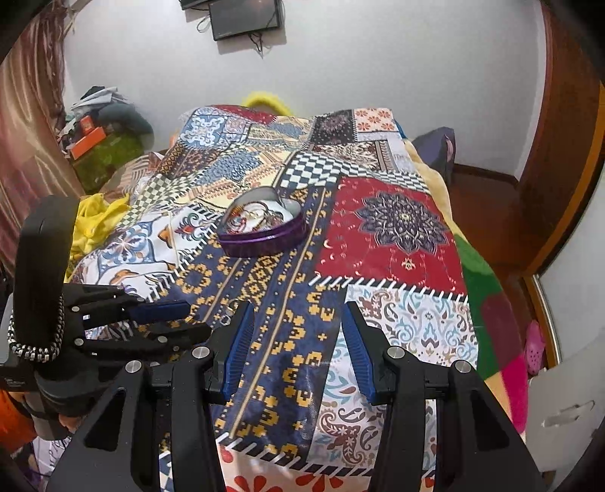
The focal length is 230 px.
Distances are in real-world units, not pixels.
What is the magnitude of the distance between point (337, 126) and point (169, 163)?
1.670 feet

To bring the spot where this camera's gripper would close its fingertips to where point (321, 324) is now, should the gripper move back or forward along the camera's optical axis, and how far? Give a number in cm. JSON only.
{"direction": "forward", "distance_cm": 5.2}

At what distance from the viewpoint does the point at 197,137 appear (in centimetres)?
59.6

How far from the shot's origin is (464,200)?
1.21 m

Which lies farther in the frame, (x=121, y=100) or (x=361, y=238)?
(x=121, y=100)

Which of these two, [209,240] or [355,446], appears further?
[209,240]

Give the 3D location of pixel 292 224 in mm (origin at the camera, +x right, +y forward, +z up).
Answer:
(-3, 246, 27)

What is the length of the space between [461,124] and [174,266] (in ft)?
5.81

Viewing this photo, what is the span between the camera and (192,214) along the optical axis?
1.032ft

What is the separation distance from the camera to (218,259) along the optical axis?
0.27 m

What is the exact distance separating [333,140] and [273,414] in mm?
676

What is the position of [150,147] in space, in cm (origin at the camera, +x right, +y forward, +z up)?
(-117.5, 149.8, 83.6)

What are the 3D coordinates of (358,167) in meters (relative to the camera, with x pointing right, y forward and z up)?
(0.115, 0.397, 0.151)

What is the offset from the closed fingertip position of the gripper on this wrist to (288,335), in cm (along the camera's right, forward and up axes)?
(-0.7, 5.3, -3.3)

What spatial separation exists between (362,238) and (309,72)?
4.329ft

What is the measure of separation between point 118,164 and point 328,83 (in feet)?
4.95

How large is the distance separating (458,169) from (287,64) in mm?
1417

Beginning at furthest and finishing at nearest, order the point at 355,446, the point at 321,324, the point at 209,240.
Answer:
the point at 209,240 → the point at 321,324 → the point at 355,446

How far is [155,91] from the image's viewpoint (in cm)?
114.9

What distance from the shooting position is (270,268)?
0.787 ft

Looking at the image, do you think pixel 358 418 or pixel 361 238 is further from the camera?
pixel 361 238

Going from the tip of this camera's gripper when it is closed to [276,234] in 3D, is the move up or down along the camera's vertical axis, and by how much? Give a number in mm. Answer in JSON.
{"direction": "up", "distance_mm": 53}

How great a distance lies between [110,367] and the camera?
85mm

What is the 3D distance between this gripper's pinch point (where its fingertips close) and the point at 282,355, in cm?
6.1

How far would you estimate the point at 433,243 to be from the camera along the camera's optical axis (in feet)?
0.75

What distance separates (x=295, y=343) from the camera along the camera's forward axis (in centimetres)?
17.4

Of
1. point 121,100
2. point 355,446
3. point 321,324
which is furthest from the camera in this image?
point 121,100
